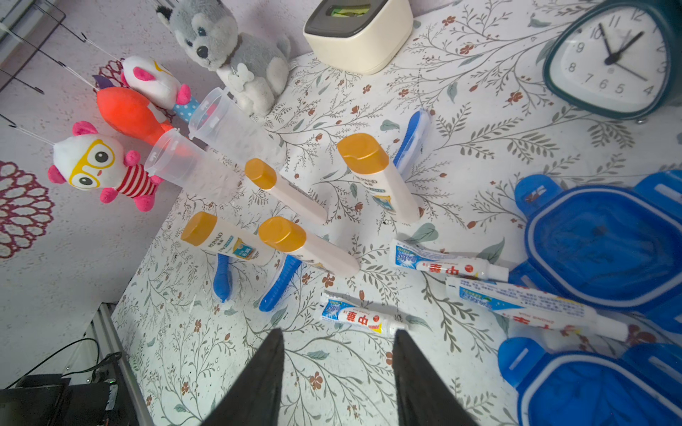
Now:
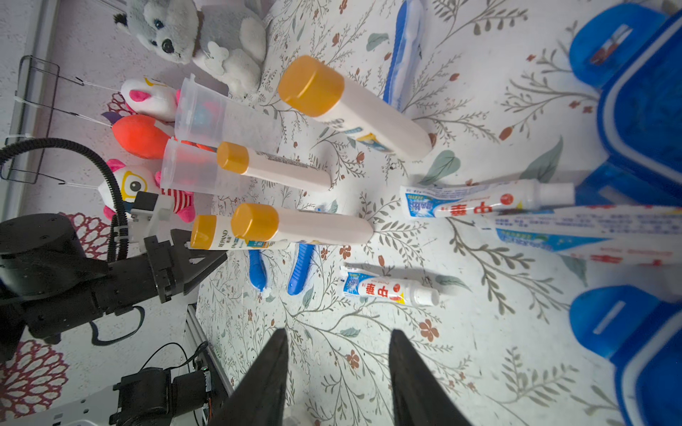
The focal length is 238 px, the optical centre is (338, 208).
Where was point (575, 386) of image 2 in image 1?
[493, 408]
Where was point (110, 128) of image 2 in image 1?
[93, 90]
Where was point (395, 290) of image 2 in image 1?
[375, 320]
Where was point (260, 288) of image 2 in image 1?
[222, 299]
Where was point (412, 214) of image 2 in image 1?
[397, 263]
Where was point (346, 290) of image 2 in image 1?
[325, 314]
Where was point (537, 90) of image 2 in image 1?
[493, 204]
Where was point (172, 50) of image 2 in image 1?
[205, 56]
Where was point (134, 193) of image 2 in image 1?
[97, 163]
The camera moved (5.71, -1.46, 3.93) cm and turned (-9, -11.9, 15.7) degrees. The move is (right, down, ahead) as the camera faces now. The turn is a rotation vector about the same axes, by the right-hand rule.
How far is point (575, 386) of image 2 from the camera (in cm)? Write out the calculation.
In image 1: (493, 408)
Lens distortion: small, but non-square pixels can throw off triangulation
Depth by eye ≈ 12.0 cm
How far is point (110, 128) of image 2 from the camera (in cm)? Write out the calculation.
In image 1: (93, 90)
Lens distortion: small, but non-square pixels can throw off triangulation
Depth by eye ≈ 58.3 cm
